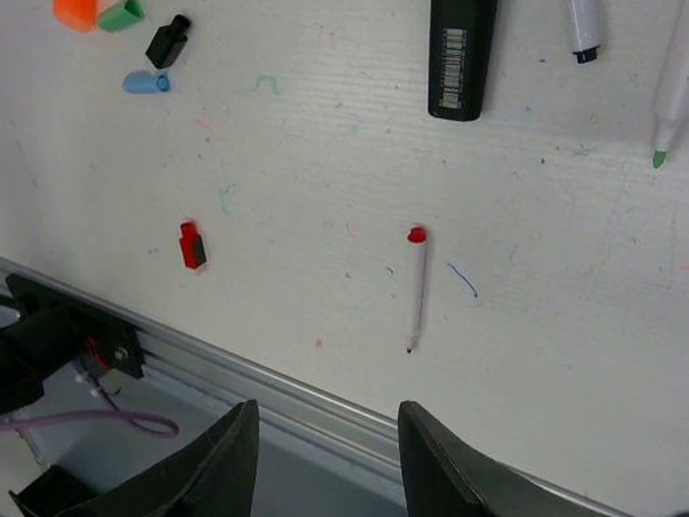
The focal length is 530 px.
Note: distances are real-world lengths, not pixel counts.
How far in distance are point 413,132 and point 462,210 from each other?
0.046 m

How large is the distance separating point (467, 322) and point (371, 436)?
0.147 metres

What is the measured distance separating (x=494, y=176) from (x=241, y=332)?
248 mm

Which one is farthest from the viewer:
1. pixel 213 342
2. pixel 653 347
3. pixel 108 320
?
pixel 108 320

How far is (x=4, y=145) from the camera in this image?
1.509 ft

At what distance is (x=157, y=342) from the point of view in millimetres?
493

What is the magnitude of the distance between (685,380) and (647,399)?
0.022 meters

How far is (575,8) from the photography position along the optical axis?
0.198 metres

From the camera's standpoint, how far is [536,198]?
246 millimetres

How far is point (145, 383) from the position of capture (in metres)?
0.547

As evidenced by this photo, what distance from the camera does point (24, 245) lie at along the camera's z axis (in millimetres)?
540

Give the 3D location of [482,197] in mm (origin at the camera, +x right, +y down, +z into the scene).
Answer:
(67, -30, 259)

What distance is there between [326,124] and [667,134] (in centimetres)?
15.7

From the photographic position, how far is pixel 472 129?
246 mm

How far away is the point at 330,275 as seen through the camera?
1.106ft

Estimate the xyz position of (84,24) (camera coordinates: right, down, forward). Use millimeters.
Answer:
(-162, -145, 327)

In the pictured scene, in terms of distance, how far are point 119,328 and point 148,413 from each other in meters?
0.142

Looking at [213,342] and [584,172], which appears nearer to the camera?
[584,172]

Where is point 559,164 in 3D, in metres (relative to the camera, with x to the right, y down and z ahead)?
(0.094, -0.041, 0.234)

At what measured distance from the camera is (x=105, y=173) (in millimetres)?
404

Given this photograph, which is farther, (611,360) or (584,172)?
(611,360)

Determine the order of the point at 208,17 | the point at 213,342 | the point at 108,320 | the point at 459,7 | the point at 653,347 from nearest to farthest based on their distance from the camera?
the point at 459,7 → the point at 653,347 → the point at 208,17 → the point at 213,342 → the point at 108,320

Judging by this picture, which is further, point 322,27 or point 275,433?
point 275,433
